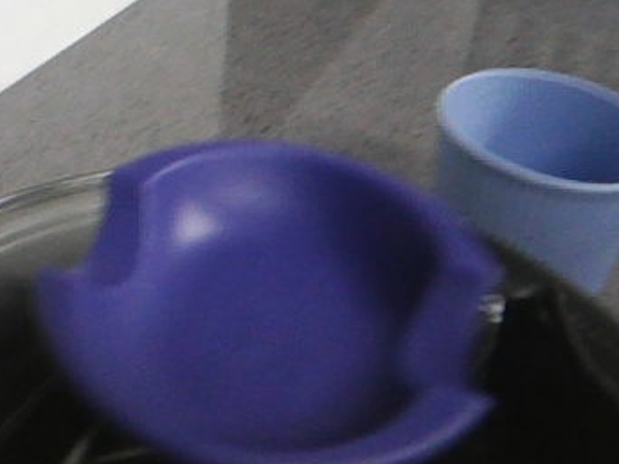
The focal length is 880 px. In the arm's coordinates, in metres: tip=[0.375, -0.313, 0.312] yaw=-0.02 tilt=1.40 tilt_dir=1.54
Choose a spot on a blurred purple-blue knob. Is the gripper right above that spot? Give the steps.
Blurred purple-blue knob: at (270, 301)
Going straight down, the gripper lands at: (215, 354)
Error right in the image ≈ 0.008 m
Error up in the image ≈ 0.005 m
Image right, in the arm's axes = (cos(yaw), sin(yaw)) = (cos(-0.02), sin(-0.02)) = (1.000, -0.020)
Image up, in the arm's axes = (-sin(yaw), cos(yaw)) = (0.020, 1.000)
Move = error right × image right + error up × image up = 0.008 × (1.000, -0.020) + 0.005 × (0.020, 1.000) = (0.008, 0.005) m
Goal = tip + move = (0.375, -0.313) + (0.008, 0.005) = (0.383, -0.308) m
Distance to move = √(0.008² + 0.005²) = 0.009 m
Lined up (within 0.02 m)? 0.009 < 0.02, so yes
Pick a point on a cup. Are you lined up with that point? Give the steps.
Cup: at (551, 157)
Going straight down, the gripper lands at: (215, 354)
Error right in the image ≈ 0.143 m
Error up in the image ≈ 0.212 m
Image right, in the arm's axes = (cos(yaw), sin(yaw)) = (cos(-0.02), sin(-0.02)) = (1.000, -0.020)
Image up, in the arm's axes = (-sin(yaw), cos(yaw)) = (0.020, 1.000)
Move = error right × image right + error up × image up = 0.143 × (1.000, -0.020) + 0.212 × (0.020, 1.000) = (0.147, 0.209) m
Goal = tip + move = (0.375, -0.313) + (0.147, 0.209) = (0.522, -0.104) m
Distance to move = √(0.147² + 0.209²) = 0.256 m
Lined up (within 0.02 m)? 0.256 ≥ 0.02, so no
